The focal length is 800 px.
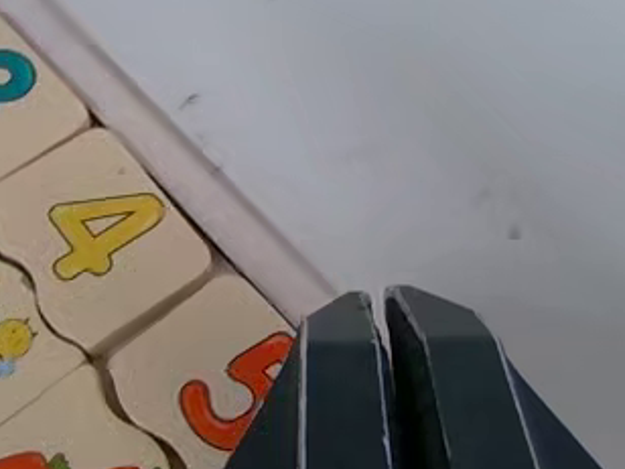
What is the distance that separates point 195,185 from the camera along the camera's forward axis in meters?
0.142

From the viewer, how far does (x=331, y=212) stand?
14.2 cm

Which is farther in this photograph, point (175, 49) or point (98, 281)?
point (175, 49)

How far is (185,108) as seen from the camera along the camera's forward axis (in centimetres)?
15.0

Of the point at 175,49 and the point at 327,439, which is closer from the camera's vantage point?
the point at 327,439

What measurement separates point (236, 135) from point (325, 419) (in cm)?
8.8

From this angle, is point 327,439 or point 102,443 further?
point 102,443

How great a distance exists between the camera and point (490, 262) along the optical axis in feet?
0.455

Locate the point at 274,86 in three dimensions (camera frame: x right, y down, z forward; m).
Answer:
(-0.007, -0.028, 0.153)

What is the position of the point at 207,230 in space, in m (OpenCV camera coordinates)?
(-0.018, -0.001, 0.137)

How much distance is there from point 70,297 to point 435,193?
0.066m

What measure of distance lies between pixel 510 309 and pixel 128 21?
0.301 ft

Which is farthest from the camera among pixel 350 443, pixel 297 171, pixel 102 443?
pixel 297 171

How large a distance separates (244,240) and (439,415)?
0.074 meters

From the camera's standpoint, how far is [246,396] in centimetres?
12.3

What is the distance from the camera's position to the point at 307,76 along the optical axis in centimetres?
15.5

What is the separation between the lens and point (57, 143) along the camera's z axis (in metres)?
0.142

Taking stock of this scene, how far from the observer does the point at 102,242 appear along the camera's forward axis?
133mm

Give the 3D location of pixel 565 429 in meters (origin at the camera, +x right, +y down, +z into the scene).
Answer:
(0.022, 0.017, 0.070)

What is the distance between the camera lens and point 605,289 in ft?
0.450

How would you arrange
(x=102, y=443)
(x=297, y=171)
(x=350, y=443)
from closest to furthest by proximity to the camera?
1. (x=350, y=443)
2. (x=102, y=443)
3. (x=297, y=171)

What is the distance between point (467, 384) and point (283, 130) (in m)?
0.086

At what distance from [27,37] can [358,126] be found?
6.6 cm
